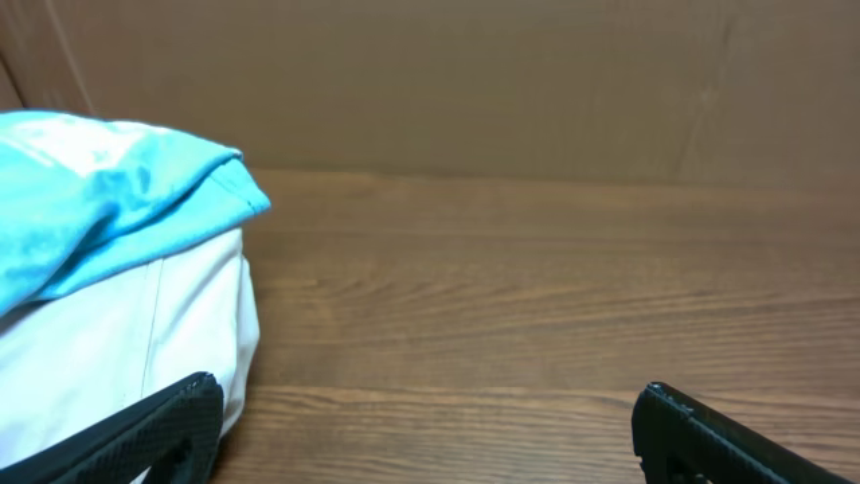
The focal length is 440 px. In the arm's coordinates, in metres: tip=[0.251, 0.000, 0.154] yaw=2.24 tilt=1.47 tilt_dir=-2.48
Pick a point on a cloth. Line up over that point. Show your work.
Cloth: pixel (124, 190)
Going straight down, the gripper lands: below the picture
Error right in the picture ≈ -0.187 m
Error up in the picture ≈ 0.180 m
Picture right, in the arm's axes = (cos(yaw), sin(yaw)) = (cos(2.24), sin(2.24)) = (-0.620, 0.784)
Picture up, in the arm's axes = (-sin(yaw), cos(yaw)) = (-0.784, -0.620)
Move = error right × picture right + error up × picture up = -0.187 × (-0.620, 0.784) + 0.180 × (-0.784, -0.620) = (-0.025, -0.258) m
Target = tip + move = (0.251, 0.000) + (-0.025, -0.258) = (0.226, -0.258) m
Distance to move = √((-0.025)² + (-0.258)²) = 0.259 m
Lined up before the move (within 0.02 m)? 0.259 ≥ 0.02, so no
